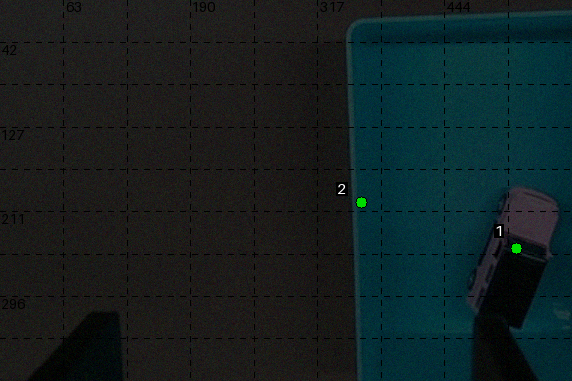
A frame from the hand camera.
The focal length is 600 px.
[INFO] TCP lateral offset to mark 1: 16.4cm right
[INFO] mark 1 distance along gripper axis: 33.8cm
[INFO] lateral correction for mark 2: right
